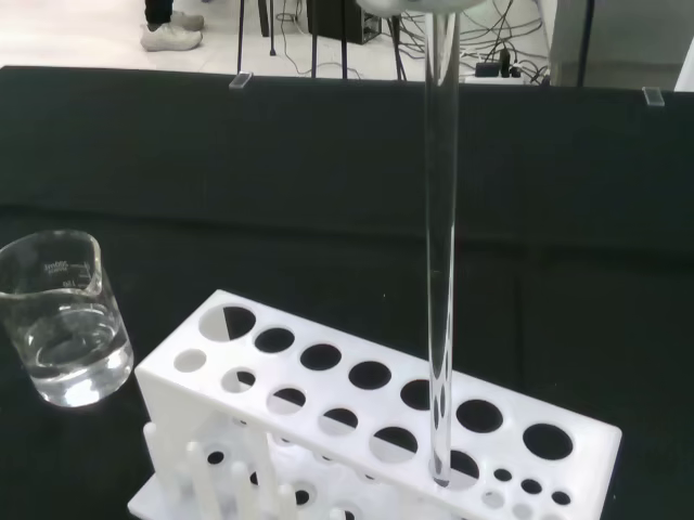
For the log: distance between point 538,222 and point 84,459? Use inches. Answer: 15.9in
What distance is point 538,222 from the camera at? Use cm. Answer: 58.4cm
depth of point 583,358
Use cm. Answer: 45.6cm
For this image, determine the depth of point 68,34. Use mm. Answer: 3245mm
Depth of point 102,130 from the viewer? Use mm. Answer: 755mm
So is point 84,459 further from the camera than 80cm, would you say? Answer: no
